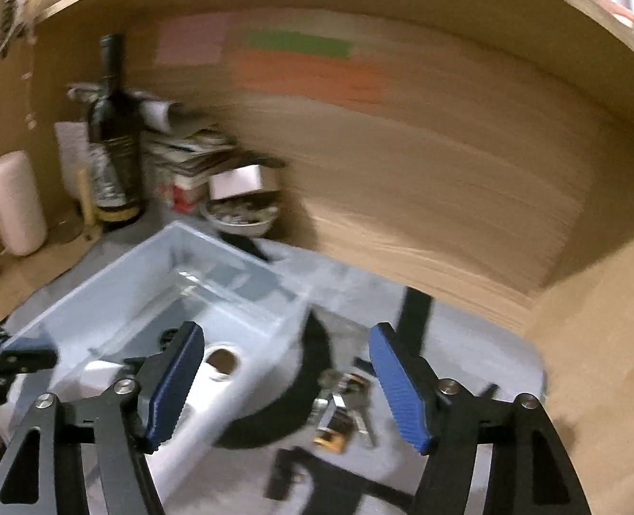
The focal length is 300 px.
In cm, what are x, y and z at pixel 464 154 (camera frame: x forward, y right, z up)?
(32.3, 18.9, 12.8)

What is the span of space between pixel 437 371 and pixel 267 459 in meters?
0.20

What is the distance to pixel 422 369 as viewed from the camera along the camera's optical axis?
0.280 ft

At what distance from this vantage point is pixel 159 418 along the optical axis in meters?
0.06

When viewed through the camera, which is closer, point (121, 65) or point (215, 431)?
point (215, 431)

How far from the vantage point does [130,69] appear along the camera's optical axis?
0.40 m

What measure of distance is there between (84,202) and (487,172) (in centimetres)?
58.8

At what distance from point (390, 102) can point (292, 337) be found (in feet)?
0.98

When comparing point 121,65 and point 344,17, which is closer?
point 121,65

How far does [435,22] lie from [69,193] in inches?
24.52

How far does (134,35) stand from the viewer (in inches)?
14.06

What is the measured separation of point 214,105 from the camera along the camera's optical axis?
400 millimetres

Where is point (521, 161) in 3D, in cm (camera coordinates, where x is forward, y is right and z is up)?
(29.5, 26.4, 11.9)

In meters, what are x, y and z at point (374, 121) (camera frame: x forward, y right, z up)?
(0.344, 0.077, 0.172)

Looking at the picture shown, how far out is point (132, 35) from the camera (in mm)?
358

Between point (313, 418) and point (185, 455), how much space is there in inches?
4.45

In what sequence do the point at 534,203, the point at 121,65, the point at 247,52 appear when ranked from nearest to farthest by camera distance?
the point at 121,65
the point at 534,203
the point at 247,52

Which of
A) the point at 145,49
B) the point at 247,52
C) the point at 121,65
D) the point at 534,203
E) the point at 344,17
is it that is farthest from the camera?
the point at 145,49

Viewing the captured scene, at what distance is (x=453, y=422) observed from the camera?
6.2 cm

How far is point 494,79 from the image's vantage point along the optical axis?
25.8 cm

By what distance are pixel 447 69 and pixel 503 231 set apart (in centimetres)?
22.3

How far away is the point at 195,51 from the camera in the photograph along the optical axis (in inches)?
14.03
